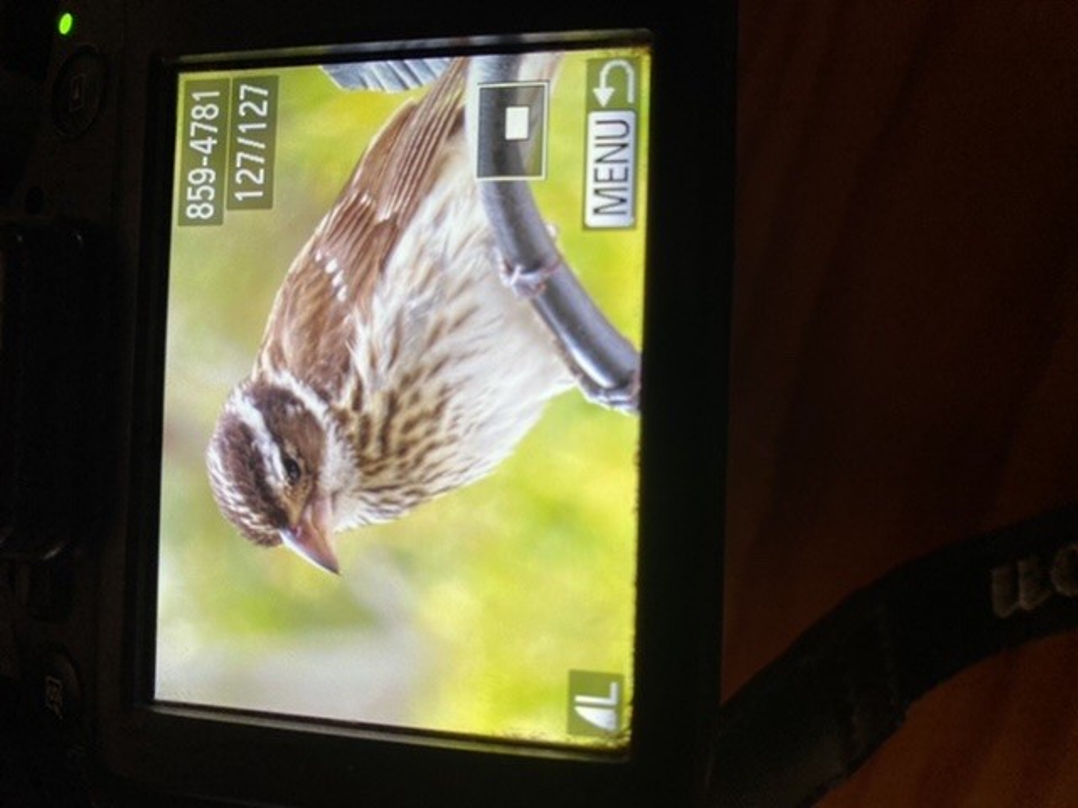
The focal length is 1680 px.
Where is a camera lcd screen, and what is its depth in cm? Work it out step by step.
Location: (401, 396)
Edge pixels: (396, 729), (406, 53)
Size in pixels = sqrt((406 - 396)^2 + (729 - 53)^2) = 676 px
Real size: about 6.2 cm
Distance from the camera = focal length * real size / size in pixels = 1680 * 6.2 / 676 = 15.4 cm
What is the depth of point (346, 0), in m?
0.157
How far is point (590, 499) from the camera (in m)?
0.149
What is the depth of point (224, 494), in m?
0.159
